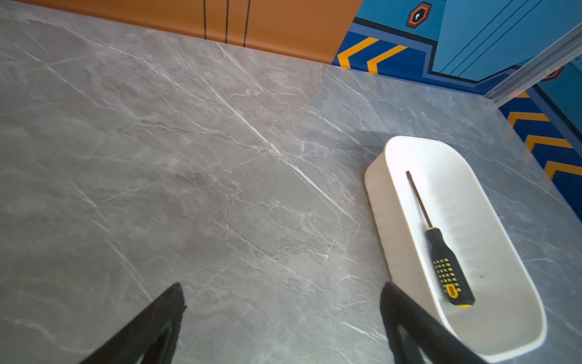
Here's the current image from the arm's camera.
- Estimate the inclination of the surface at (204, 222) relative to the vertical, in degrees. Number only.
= 90
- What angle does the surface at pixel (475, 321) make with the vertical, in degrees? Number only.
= 15
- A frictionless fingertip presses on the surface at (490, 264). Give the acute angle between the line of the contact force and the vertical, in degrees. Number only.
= 84
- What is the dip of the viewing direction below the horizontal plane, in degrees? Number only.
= 57
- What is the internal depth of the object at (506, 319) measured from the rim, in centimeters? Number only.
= 6.4
